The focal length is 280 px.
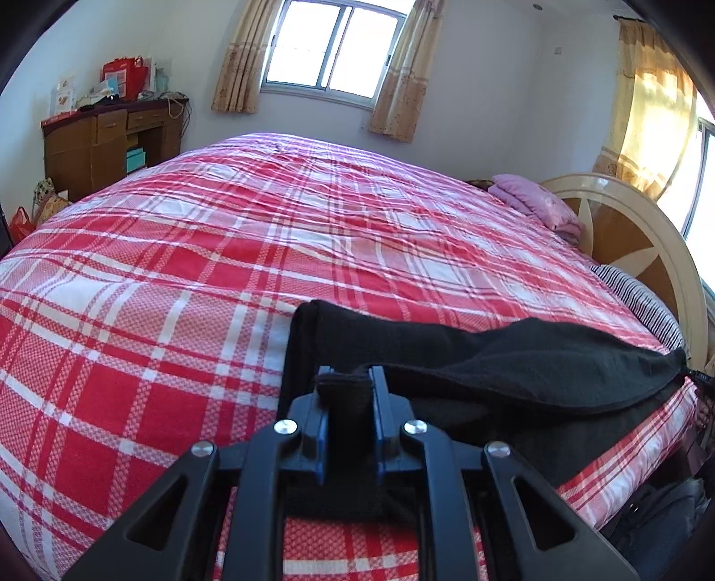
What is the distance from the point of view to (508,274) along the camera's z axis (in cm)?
39.4

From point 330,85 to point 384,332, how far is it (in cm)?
234.8

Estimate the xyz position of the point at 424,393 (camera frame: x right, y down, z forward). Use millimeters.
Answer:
(36, 41, 120)

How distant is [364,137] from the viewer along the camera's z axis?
1.92 metres

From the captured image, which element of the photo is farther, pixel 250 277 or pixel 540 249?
pixel 540 249

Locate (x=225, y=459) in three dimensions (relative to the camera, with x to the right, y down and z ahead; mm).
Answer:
(-36, 46, 66)

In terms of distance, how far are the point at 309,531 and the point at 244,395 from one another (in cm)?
7.3

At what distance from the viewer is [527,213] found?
46.50 inches

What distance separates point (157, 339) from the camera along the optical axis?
123 mm

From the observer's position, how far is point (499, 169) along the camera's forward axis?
2.06m

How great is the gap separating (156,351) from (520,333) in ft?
0.91

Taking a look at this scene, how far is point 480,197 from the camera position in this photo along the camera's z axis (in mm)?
1108

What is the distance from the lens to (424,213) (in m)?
0.50

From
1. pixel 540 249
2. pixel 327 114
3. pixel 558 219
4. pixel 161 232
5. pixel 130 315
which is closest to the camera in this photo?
pixel 130 315

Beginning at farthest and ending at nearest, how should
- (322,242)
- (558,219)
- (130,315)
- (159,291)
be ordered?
(558,219) → (322,242) → (159,291) → (130,315)

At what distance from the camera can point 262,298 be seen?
17.6 cm

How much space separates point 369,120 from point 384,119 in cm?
14.6

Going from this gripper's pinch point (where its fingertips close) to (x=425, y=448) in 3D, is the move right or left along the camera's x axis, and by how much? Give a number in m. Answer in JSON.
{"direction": "right", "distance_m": 0.022}

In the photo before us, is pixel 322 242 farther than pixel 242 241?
Yes

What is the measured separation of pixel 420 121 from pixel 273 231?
7.272 feet

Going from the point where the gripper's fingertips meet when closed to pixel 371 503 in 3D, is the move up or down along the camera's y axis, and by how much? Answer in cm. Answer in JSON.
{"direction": "down", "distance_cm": 4.6}

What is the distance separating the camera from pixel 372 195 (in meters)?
0.51

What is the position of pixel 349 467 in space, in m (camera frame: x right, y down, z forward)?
(0.000, 0.065, 0.095)

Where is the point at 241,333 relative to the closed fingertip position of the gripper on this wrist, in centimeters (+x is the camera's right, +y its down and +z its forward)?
(-6.2, -1.8, 2.0)

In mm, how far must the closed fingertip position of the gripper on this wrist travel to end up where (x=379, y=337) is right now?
41

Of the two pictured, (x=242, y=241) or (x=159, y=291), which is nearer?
(x=159, y=291)

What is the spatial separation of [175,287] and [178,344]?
47mm
